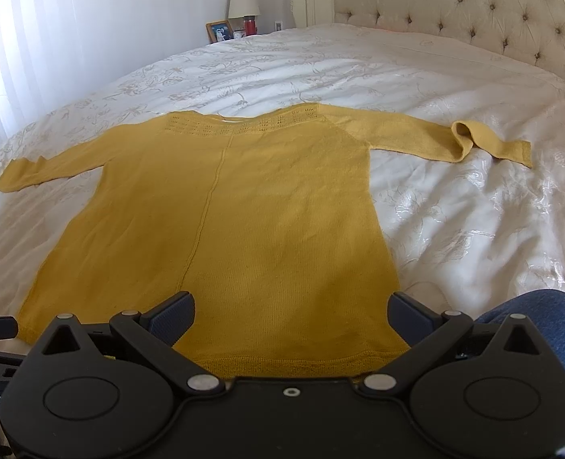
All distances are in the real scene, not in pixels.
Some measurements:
Kindly provide the distance between point <508, 339> and point <90, 30>.
183.7 centimeters

Can you see whether point <90, 30> or point <184, 351> is farther from the camera?
point <90, 30>

depth check: point <508, 339> vs point <322, 179>, which is farther
point <322, 179>

What distance is there between point <322, 179> and point <184, 351>?
24.6 centimeters

For the log: distance between point <146, 302> and point <187, 20>?
192.5 centimeters

Does point <529, 113> appear deeper in the image than point <146, 302>? Reply YES or NO.
YES

